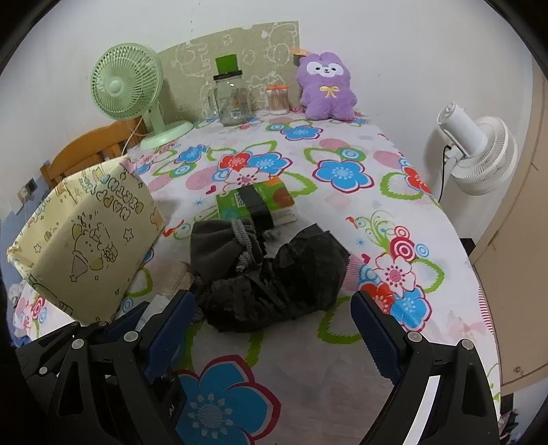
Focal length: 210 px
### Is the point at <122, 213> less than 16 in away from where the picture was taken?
Yes.

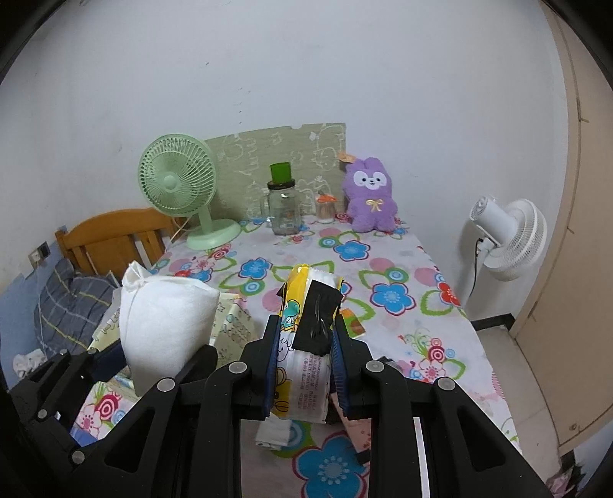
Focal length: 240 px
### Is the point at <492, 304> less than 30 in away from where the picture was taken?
No.

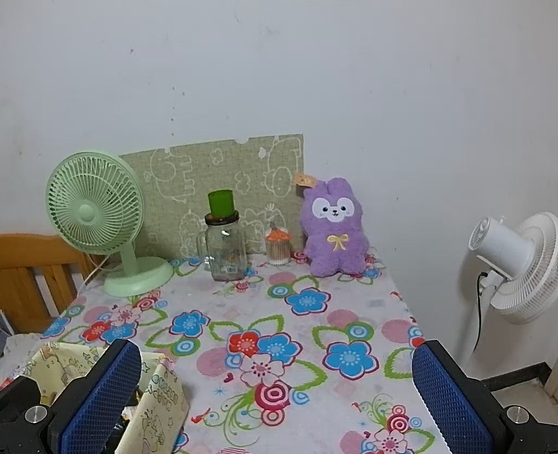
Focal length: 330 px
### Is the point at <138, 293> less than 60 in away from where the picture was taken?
Yes.

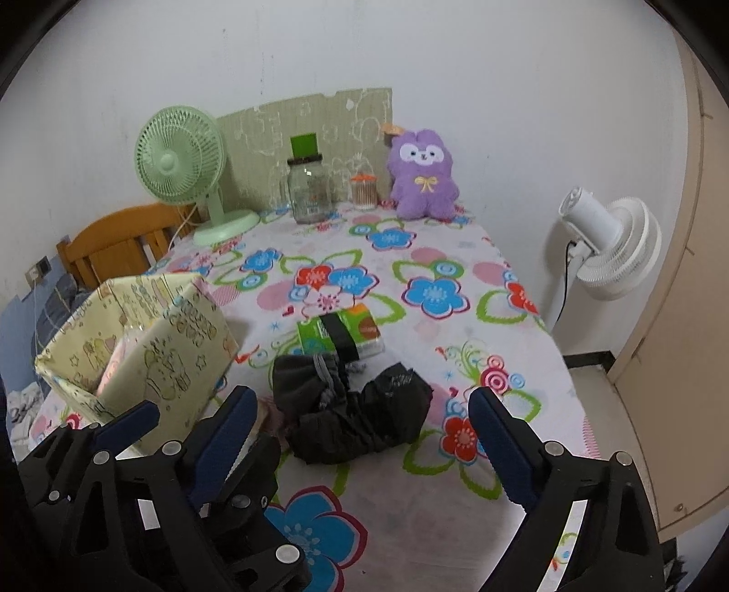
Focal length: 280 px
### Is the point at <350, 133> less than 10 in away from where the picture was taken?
No.

